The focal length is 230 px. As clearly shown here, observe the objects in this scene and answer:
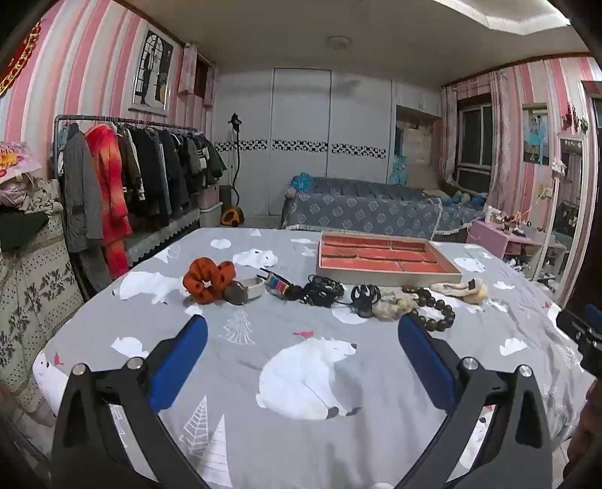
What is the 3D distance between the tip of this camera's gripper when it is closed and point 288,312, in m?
0.252

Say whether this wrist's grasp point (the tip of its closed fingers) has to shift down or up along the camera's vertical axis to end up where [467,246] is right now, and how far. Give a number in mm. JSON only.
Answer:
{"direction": "up", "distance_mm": 35}

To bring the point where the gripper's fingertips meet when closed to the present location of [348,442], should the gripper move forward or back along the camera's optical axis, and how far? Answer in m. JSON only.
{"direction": "forward", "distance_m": 0.030}

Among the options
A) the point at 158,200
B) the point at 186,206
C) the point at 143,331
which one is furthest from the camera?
the point at 186,206

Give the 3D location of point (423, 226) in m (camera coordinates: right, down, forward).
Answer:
(1.036, -0.174, 1.778)

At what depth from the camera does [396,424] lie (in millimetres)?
173

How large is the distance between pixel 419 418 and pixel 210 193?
10.369ft

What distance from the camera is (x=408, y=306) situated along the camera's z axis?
13.73 inches

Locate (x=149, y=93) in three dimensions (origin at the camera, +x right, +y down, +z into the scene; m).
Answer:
(-1.590, -1.609, 1.627)

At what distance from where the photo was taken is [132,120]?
1.368m

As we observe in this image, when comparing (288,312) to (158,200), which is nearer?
(288,312)

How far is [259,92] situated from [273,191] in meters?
1.707

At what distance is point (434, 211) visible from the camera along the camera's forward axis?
1736 millimetres

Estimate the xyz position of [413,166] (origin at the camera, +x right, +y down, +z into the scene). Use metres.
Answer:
(1.939, -1.400, 3.499)

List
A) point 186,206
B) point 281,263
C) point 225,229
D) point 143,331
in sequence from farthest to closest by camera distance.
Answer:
point 186,206, point 225,229, point 281,263, point 143,331

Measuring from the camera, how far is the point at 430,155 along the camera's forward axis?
3440 millimetres

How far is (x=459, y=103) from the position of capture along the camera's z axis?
254.9 centimetres

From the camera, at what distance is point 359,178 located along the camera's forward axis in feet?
11.848

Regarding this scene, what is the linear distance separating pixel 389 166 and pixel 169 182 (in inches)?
128.51

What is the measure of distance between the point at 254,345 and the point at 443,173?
157.63 inches

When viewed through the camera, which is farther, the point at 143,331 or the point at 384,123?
the point at 384,123

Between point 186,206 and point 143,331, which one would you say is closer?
point 143,331

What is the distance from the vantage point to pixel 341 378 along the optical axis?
9.57 inches

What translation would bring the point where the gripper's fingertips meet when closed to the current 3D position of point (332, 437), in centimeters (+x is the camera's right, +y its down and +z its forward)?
(3.0, 15.0, 3.7)

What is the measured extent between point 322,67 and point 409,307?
3.950m

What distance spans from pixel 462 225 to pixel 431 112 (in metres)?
2.631

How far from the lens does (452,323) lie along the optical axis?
315 mm
